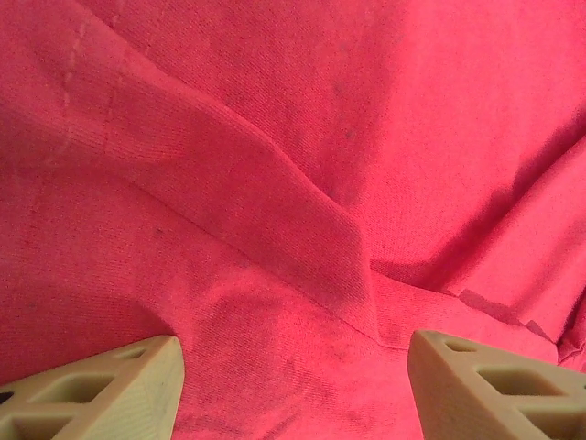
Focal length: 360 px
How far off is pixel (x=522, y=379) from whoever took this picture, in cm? 7.0 cm.
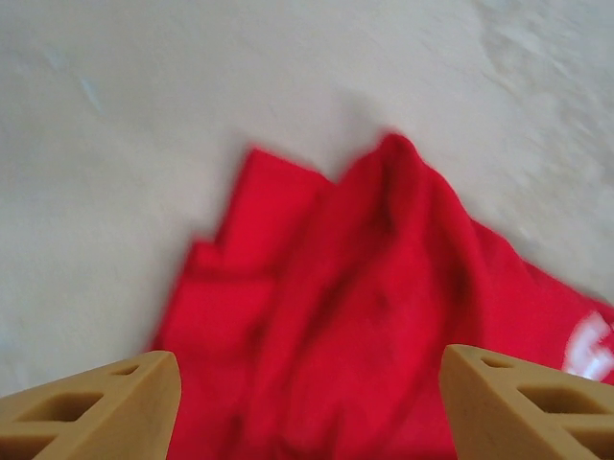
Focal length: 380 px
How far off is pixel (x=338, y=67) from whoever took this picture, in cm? 19.0 cm.
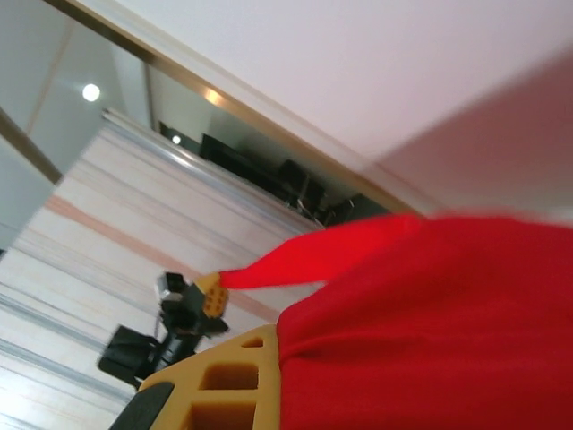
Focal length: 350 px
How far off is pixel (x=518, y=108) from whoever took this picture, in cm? 45.2 cm.
